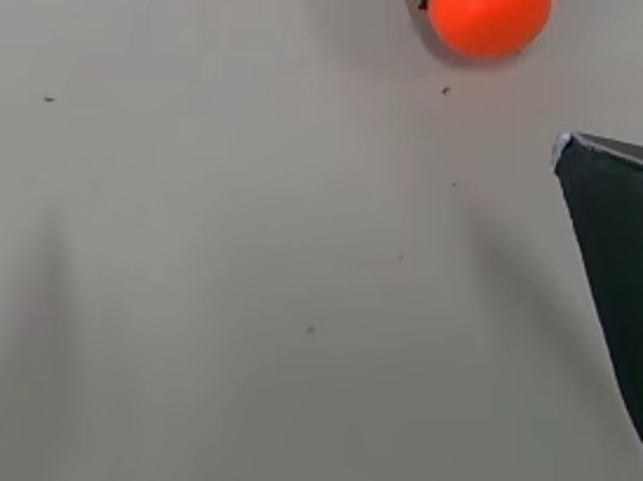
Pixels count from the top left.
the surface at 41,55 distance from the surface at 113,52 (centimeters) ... 1.4
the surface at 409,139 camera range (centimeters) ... 16.5
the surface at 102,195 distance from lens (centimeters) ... 15.9
